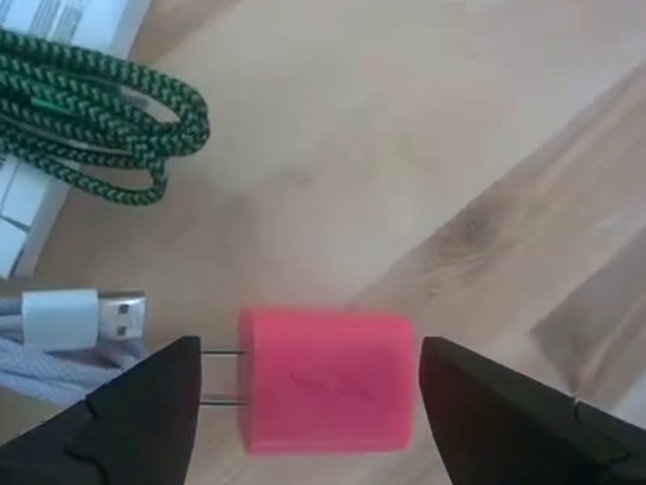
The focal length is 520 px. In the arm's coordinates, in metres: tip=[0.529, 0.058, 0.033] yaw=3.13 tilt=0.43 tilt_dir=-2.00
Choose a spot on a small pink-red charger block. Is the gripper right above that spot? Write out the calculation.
Small pink-red charger block: pixel (326, 380)
Where the gripper would land: (306, 350)
Error right in the image ≈ 0.004 m
Error up in the image ≈ -0.006 m
Image right, in the arm's axes = (cos(yaw), sin(yaw)) = (cos(3.13), sin(3.13)) = (-1.000, 0.012)
Image up, in the arm's axes = (-sin(yaw), cos(yaw)) = (-0.012, -1.000)
Move = error right · image right + error up · image up = 0.004 · (-1.000, 0.012) + (-0.006) · (-0.012, -1.000) = (-0.004, 0.006) m
Goal = tip + move = (0.529, 0.058) + (-0.004, 0.006) = (0.525, 0.064) m
Length of the move = √((-0.004)² + 0.006²) = 0.007 m
Lined up (within 0.02 m)? 0.007 < 0.02, so yes
